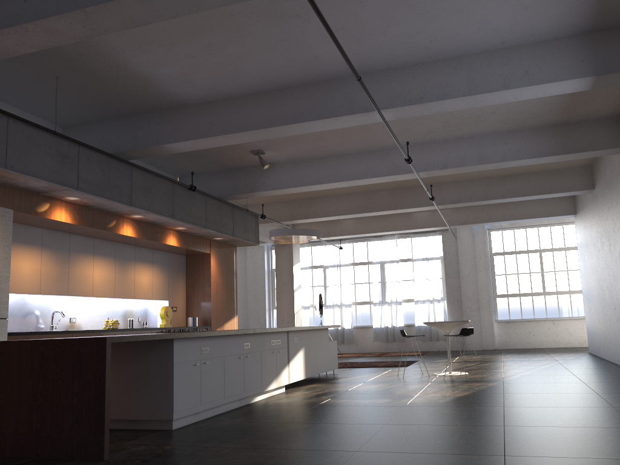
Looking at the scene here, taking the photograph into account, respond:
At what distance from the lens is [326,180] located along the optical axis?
9.60 metres

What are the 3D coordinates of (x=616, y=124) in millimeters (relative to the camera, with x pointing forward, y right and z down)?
(8271, 4377, -1848)

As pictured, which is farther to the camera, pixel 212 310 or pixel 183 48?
pixel 212 310

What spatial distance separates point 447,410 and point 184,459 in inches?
115

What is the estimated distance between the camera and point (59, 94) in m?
6.72

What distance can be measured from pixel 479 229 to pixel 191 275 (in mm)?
9905

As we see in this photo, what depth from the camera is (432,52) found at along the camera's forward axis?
6.05 m

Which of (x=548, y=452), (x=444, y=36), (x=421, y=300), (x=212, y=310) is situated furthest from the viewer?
(x=421, y=300)

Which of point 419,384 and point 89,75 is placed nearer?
point 89,75

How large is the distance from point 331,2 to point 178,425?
443 cm

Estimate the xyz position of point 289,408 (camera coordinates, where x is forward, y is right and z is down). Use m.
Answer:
(6.47, -0.52, 1.98)

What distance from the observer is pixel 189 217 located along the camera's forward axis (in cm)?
890

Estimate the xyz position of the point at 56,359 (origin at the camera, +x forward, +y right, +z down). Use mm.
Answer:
(4469, -2301, 959)

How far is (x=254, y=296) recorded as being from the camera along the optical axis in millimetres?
18759

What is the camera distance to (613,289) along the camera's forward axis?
9997 millimetres

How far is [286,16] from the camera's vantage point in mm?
5217

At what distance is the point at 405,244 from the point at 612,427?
13.2 m

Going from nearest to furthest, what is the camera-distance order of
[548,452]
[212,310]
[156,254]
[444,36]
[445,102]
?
1. [548,452]
2. [444,36]
3. [445,102]
4. [156,254]
5. [212,310]

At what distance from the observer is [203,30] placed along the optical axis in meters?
5.41

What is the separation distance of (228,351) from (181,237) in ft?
11.9

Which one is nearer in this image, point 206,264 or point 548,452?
point 548,452

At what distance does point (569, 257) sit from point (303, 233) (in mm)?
9995

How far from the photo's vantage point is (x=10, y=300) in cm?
698
